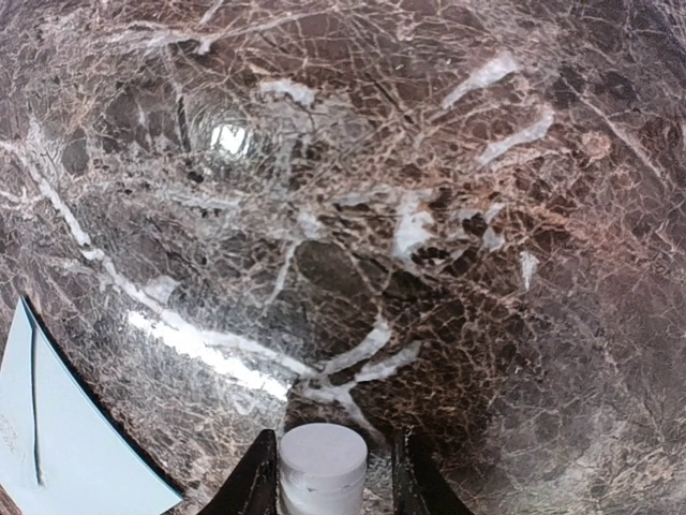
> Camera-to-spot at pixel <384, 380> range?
Roughly 9.3 cm
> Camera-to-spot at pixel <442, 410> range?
Roughly 9.1 cm
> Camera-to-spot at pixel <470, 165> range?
Roughly 8.1 cm
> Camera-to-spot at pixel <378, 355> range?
Roughly 9.2 cm
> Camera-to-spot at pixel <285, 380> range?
Roughly 9.9 cm
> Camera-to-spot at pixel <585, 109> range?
Roughly 7.2 cm
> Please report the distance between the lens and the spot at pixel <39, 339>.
Roughly 12.0 cm
